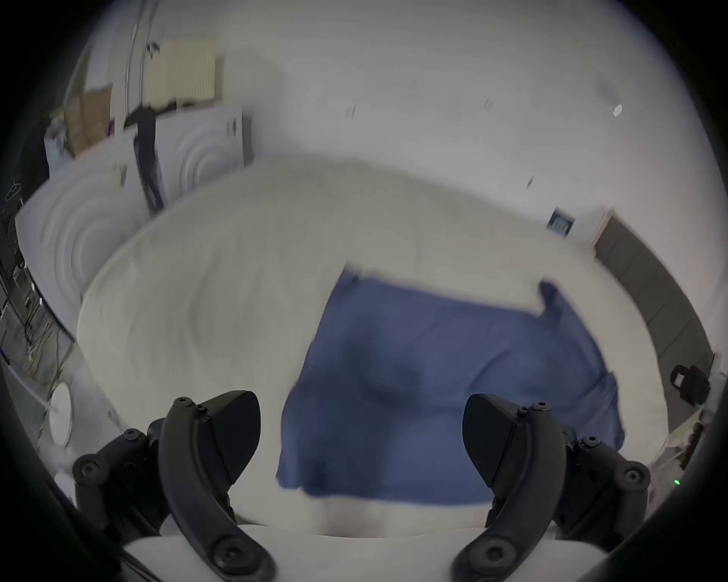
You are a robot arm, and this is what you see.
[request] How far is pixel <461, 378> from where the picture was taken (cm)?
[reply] 27.1 centimetres
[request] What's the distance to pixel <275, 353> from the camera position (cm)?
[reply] 26.4 centimetres
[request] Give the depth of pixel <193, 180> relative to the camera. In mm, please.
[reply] 690 millimetres
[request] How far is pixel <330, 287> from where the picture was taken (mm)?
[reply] 355 millimetres
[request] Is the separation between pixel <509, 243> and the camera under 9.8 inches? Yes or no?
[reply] no
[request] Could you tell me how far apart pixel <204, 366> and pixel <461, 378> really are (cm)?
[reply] 35.5 centimetres
